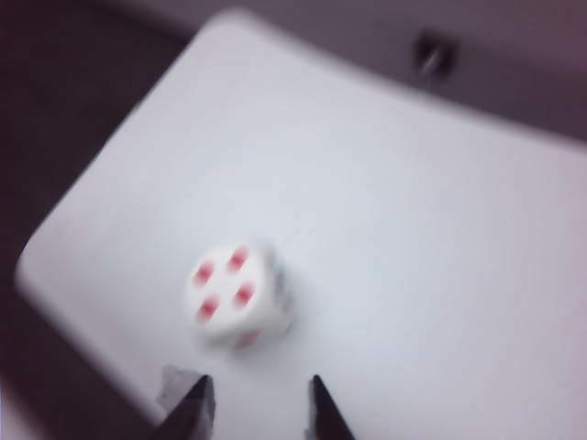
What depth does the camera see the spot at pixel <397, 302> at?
0.416m
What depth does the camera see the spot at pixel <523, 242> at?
0.411m
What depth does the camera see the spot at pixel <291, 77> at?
0.569m
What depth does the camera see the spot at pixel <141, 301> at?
0.485m
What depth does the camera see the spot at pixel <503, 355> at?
0.375m
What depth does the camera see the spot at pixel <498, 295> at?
0.397m
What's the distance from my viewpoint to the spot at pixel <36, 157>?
1.620m
